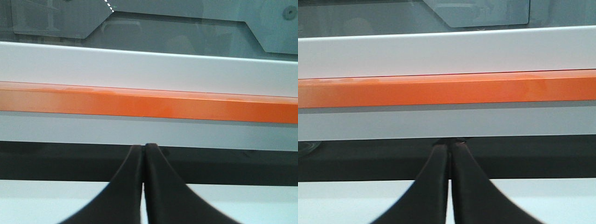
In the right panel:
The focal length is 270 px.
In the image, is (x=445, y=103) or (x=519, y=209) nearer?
(x=519, y=209)

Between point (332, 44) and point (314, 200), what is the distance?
5.86 inches

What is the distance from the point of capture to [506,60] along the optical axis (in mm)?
238

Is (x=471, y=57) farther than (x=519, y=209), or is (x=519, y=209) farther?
(x=471, y=57)

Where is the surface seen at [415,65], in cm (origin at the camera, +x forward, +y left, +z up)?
(24.7, 2.9, 4.2)

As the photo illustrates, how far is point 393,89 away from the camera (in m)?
0.232

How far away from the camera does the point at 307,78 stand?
25.6 centimetres

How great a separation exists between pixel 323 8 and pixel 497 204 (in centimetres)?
104.3

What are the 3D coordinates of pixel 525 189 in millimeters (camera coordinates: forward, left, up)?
(275, -78, -77)

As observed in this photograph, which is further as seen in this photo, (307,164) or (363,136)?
(307,164)

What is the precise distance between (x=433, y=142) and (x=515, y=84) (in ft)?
0.497

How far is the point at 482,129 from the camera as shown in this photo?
0.833ft

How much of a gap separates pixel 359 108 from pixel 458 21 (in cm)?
74.0

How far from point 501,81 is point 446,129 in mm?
70

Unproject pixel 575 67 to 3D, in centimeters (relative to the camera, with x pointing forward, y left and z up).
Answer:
(23.7, -11.3, 3.9)

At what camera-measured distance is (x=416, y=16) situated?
0.926 metres

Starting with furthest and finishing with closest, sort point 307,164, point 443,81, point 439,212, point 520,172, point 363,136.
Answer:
point 307,164
point 520,172
point 363,136
point 443,81
point 439,212

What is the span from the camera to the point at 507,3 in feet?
2.904

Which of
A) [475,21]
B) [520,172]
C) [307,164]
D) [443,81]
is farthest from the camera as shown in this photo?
[475,21]

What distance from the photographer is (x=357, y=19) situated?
37.02 inches

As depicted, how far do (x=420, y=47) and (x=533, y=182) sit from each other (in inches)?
7.03

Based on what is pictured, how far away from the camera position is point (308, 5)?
0.931 m

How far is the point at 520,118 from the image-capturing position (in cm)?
24.7
